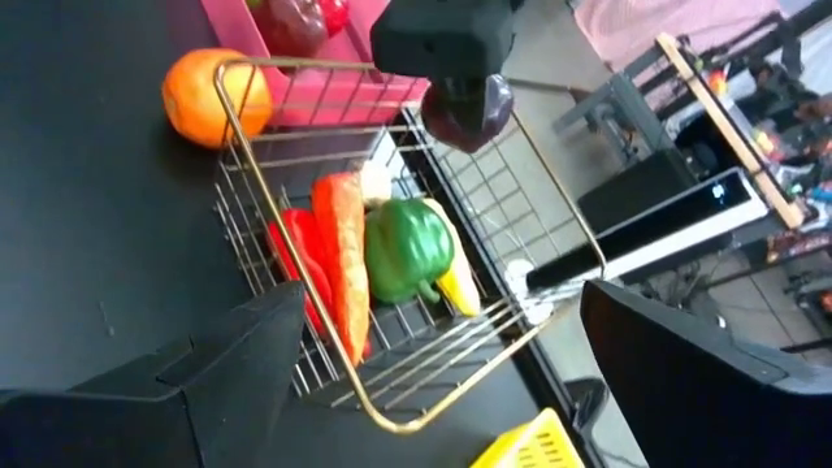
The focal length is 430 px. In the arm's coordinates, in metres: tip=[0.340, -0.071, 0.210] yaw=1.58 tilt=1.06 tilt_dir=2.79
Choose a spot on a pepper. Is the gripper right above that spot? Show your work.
Pepper: pixel (408, 242)
Going straight down, the gripper lands at: (237, 427)
Error right in the image ~ 0.082 m
Error up in the image ~ 0.129 m
Image right, in the arm's axes = (cos(yaw), sin(yaw)) = (cos(1.58), sin(1.58)) = (-0.009, 1.000)
Image up, in the arm's axes = (-sin(yaw), cos(yaw)) = (-1.000, -0.009)
Move = error right * image right + error up * image up = 0.082 * (-0.009, 1.000) + 0.129 * (-1.000, -0.009) = (-0.130, 0.081) m
Target = tip + move = (0.340, -0.071) + (-0.130, 0.081) = (0.210, 0.010) m
Length of the move = sqrt((-0.130)**2 + 0.081**2) = 0.153 m
Lined up (within 0.02 m)? 0.153 >= 0.02, so no
